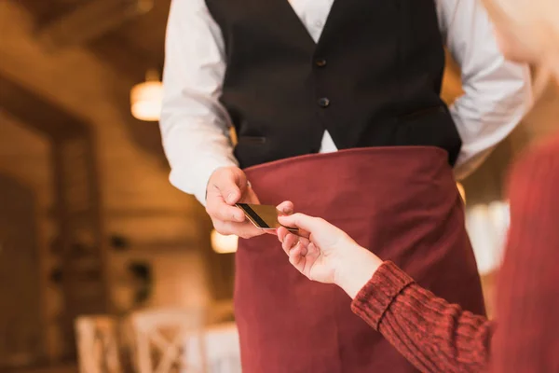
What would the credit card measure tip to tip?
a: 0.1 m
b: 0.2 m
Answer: a
